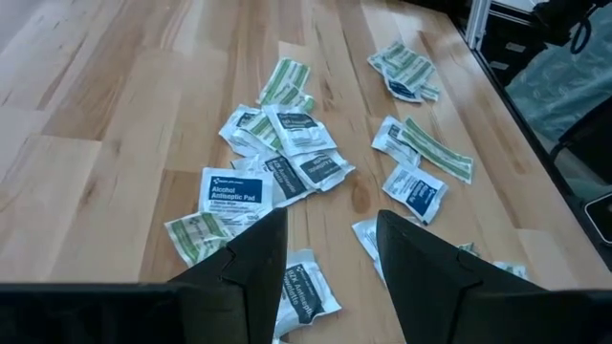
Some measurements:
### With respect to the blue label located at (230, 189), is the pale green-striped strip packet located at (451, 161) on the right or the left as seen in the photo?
right

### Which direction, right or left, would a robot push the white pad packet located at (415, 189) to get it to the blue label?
left

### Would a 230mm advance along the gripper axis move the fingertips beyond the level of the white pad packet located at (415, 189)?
yes

